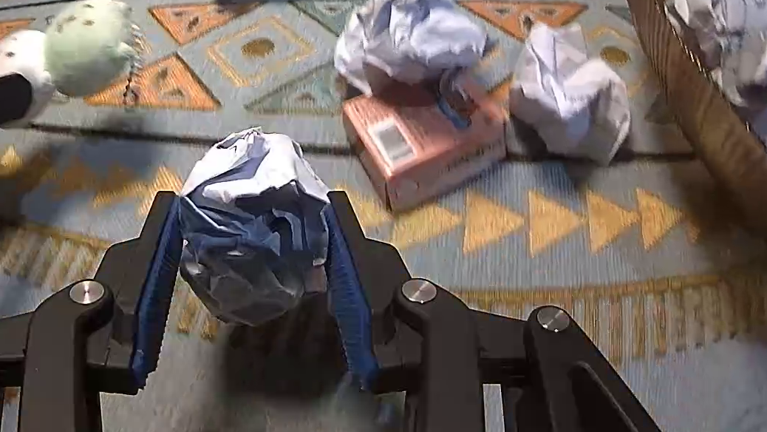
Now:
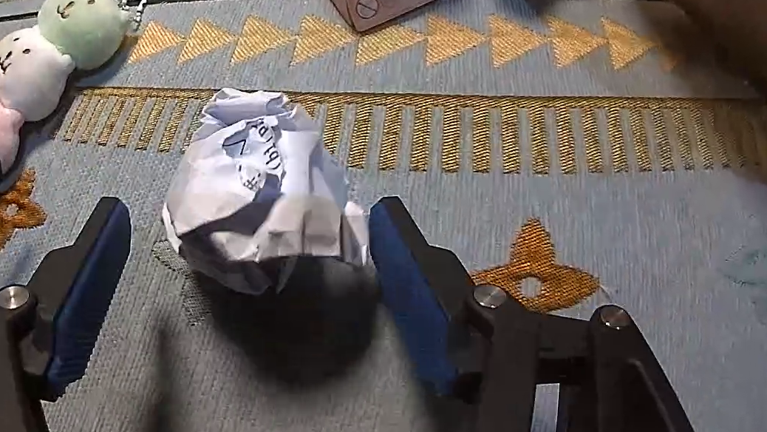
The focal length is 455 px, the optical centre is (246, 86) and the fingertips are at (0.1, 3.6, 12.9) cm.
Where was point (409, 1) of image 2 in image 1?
[450, 178]
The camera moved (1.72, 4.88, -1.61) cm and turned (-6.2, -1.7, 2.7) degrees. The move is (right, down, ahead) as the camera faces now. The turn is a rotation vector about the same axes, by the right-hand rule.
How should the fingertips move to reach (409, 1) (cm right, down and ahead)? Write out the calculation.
Same point in image 1: (450, 178)
Lens distortion: too large to triangulate
Estimated depth ~ 17.5 cm
Right of the camera ~ 6.6 cm
Down from the camera ~ -3.5 cm
From the fingertips = (right, down, depth) - fingertips = (6.6, -3.5, 17.5) - (0.1, 3.6, 12.9) = (6.5, -7.1, 4.6) cm
Between the fingers? no
